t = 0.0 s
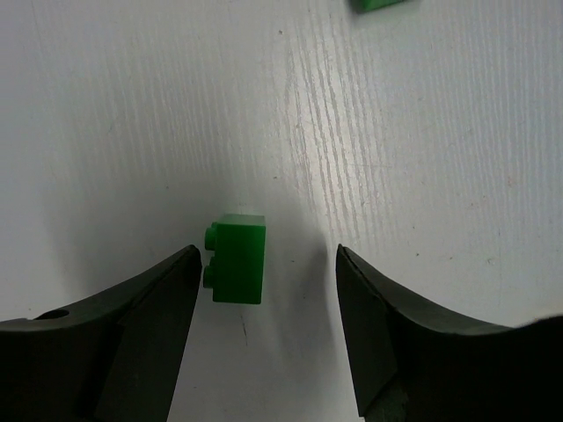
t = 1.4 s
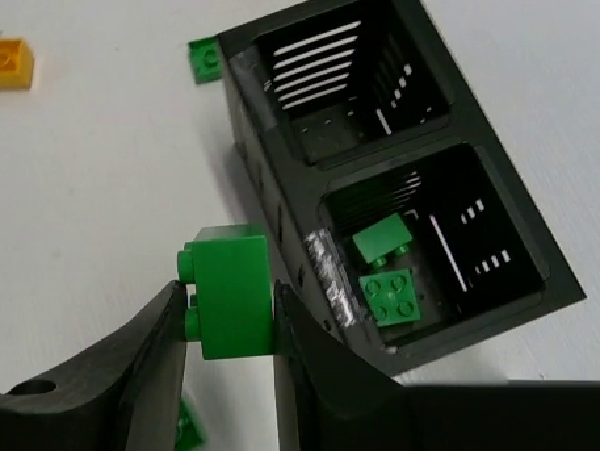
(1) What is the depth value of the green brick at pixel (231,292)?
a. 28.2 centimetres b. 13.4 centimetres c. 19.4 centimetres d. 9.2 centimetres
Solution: b.
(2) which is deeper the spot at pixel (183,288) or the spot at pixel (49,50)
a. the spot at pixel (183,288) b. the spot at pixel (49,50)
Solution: b.
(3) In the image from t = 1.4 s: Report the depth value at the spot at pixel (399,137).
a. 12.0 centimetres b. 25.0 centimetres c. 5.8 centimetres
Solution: b.
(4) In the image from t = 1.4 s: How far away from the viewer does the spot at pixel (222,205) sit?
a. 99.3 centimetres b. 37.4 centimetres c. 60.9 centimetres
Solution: b.
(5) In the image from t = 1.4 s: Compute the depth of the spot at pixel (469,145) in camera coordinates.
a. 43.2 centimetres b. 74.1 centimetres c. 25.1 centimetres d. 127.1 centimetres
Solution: c.
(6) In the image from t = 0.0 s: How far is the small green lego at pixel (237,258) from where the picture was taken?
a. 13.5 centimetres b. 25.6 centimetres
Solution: a.
